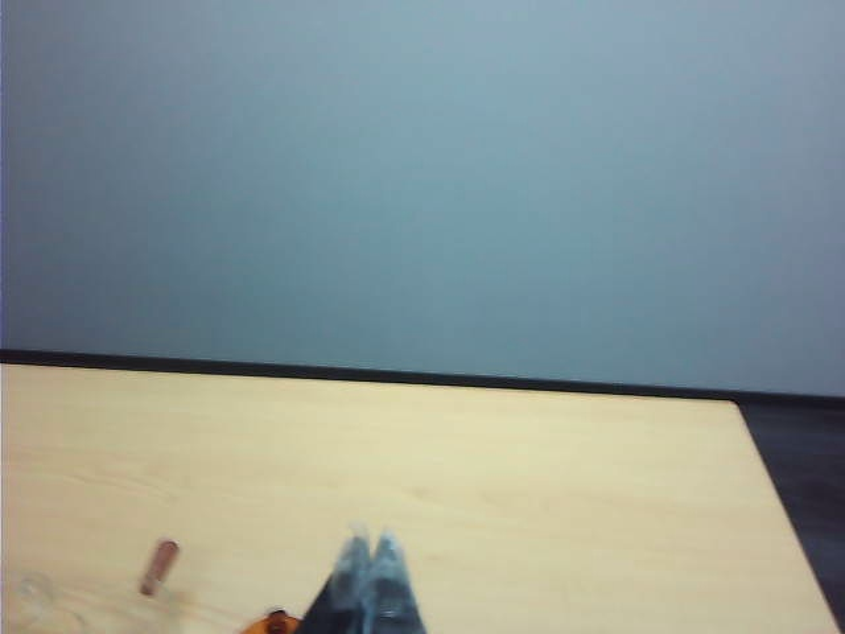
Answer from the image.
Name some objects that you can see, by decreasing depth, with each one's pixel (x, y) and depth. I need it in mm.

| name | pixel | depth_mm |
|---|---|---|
| clear plastic object | [31, 605] | 512 |
| brown cylindrical object | [165, 552] | 504 |

